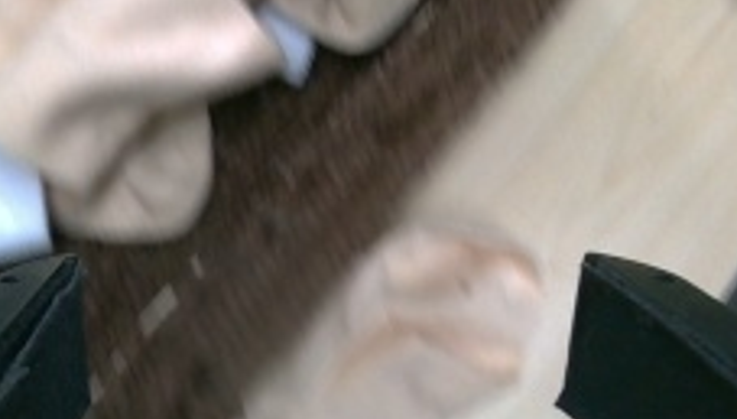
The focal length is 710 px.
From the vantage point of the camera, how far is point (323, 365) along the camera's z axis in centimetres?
25.0

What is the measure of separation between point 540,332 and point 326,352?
8.8 centimetres

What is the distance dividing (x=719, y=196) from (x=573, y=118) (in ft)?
0.249

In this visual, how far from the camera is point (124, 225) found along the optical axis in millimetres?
219

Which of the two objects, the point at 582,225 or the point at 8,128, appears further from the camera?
the point at 582,225

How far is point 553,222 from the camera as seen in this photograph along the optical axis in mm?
292

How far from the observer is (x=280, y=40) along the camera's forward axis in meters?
0.241

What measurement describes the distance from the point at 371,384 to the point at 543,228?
0.305ft

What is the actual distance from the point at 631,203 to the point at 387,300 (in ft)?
0.373

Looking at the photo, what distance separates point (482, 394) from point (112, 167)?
0.523 feet

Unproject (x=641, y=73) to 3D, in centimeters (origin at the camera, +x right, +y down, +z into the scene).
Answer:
(11.0, -5.6, 31.5)

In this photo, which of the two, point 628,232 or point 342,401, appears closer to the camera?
point 342,401

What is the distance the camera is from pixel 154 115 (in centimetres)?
22.1

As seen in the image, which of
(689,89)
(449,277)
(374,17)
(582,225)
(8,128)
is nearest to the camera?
(8,128)

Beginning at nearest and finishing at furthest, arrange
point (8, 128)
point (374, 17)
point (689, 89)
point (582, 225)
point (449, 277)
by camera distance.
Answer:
point (8, 128), point (374, 17), point (449, 277), point (582, 225), point (689, 89)

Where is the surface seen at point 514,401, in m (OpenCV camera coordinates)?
(0.055, 0.074, 0.277)

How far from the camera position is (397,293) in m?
0.264

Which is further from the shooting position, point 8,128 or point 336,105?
point 336,105

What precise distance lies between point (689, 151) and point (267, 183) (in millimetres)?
184

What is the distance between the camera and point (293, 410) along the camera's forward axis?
24.4 cm

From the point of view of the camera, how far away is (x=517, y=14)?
0.163 m

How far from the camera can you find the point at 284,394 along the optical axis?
0.244m

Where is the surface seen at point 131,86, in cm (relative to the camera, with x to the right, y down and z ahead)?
(-6.9, -3.6, 19.8)
